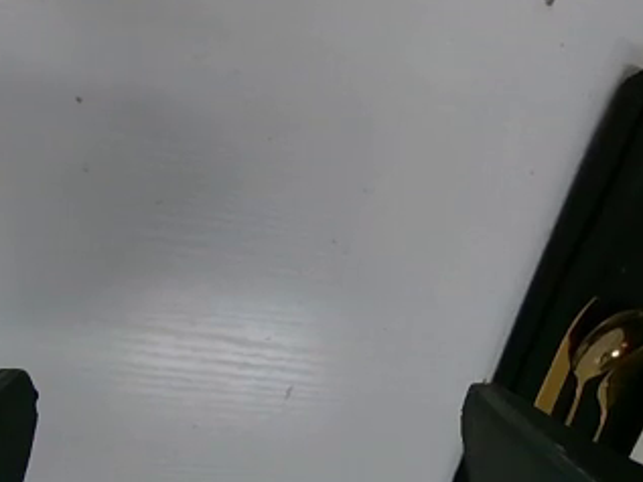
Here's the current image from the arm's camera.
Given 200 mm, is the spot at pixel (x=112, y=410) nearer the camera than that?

No

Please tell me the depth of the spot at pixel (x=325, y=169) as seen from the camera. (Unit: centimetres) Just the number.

32.3

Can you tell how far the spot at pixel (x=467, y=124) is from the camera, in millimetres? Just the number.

347

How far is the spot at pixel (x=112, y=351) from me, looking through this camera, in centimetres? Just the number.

30.8

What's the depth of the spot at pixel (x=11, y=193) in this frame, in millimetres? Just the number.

270

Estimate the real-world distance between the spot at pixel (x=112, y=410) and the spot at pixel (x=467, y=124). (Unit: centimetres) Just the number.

19.1

